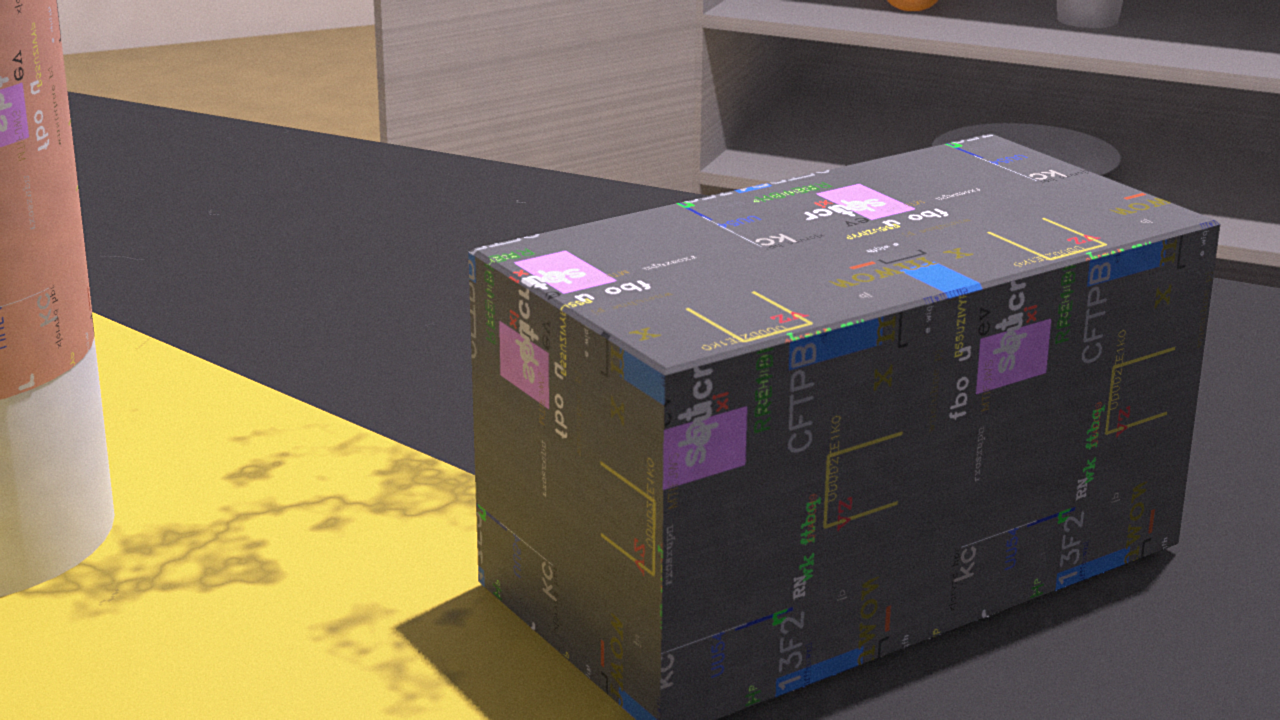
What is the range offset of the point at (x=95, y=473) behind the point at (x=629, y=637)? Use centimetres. Approximately 5.5 cm
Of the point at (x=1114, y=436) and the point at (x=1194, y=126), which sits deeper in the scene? The point at (x=1194, y=126)
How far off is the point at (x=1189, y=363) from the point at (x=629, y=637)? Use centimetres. Approximately 12.4 cm
